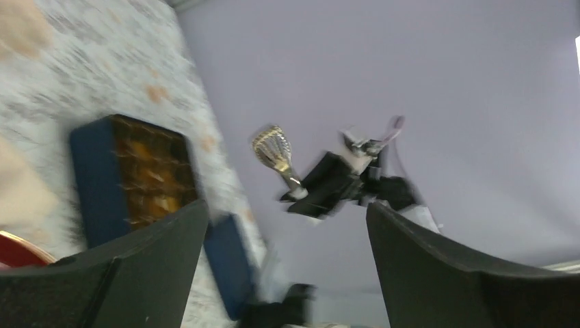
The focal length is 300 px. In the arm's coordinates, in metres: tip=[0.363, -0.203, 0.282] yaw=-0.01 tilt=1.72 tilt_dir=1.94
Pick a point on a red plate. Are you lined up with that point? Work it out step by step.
Red plate: at (20, 254)
Spot straight below the gripper: left of the image
Gap right in the image ~ 0.003 m
Gap up in the image ~ 0.065 m
Image right, in the arm's axes = (cos(yaw), sin(yaw)) = (cos(-0.01), sin(-0.01)) = (1.000, -0.010)
Image up, in the arm's axes = (-sin(yaw), cos(yaw)) = (0.010, 1.000)
Move = gap right * image right + gap up * image up = 0.003 * (1.000, -0.010) + 0.065 * (0.010, 1.000) = (0.004, 0.065) m
New position = tip + move = (0.363, -0.203) + (0.004, 0.065) = (0.367, -0.138) m
Length of the move = sqrt(0.004**2 + 0.065**2) = 0.065 m
Lined up (within 0.02 m)? 0.065 >= 0.02, so no
